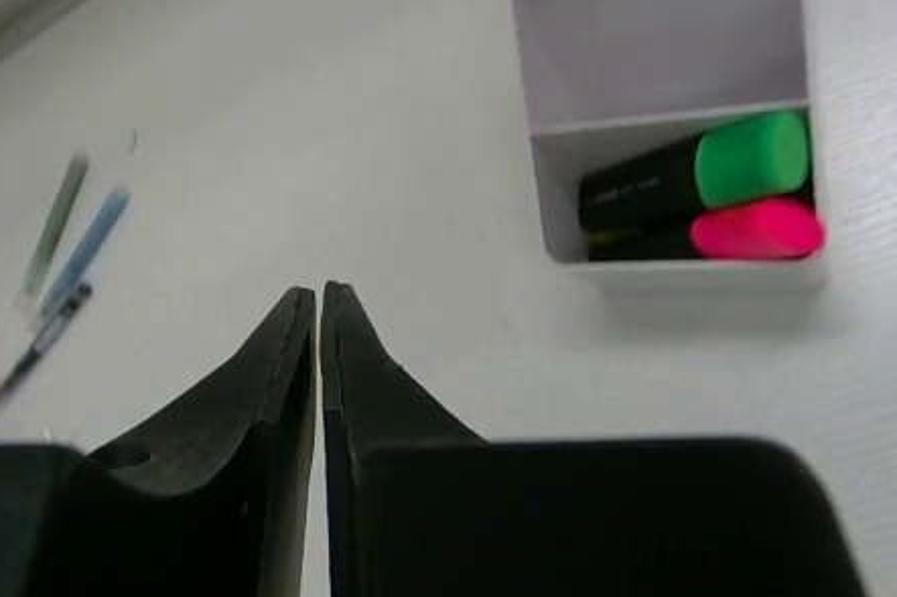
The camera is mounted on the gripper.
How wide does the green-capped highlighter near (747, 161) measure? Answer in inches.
1.0 in
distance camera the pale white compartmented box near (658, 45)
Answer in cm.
32.1 cm
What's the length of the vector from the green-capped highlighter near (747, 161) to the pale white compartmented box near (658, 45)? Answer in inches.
3.3 in
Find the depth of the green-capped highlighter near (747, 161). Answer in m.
0.253 m
